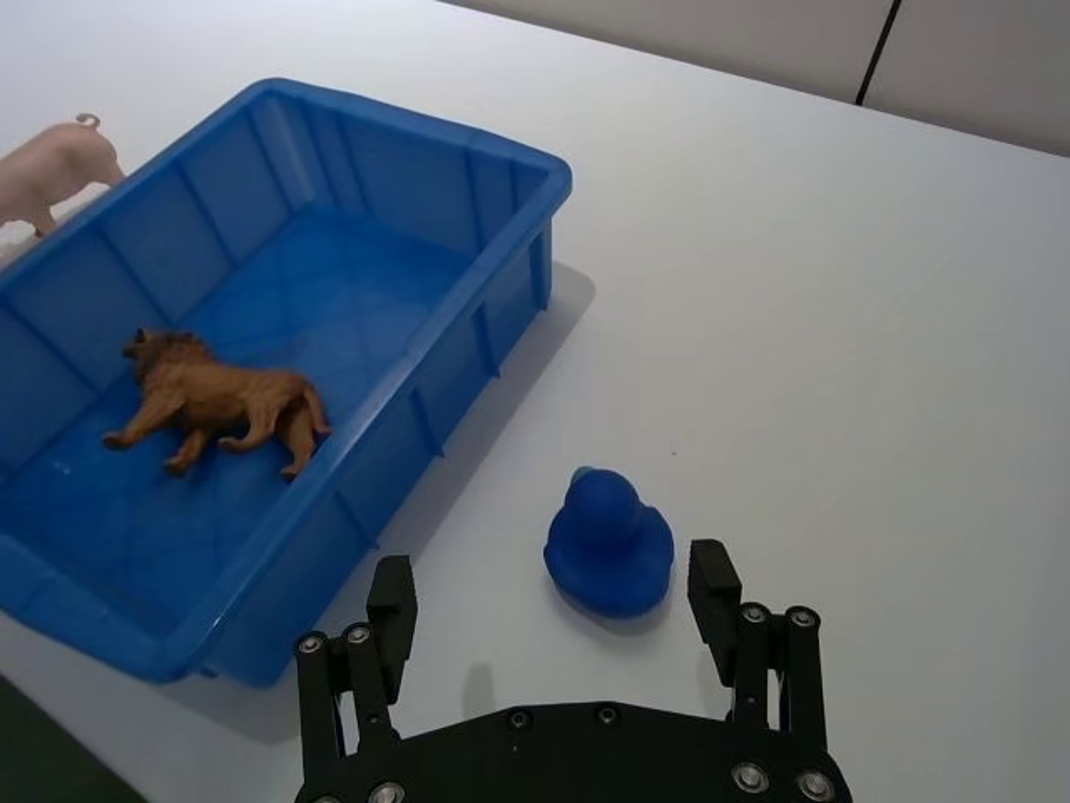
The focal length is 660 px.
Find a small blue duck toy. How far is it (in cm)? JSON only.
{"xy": [607, 552], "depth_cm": 22.7}
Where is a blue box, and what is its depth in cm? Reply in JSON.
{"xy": [351, 241], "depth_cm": 35.8}
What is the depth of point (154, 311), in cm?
31.3
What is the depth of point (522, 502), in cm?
27.2
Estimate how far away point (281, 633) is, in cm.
22.4
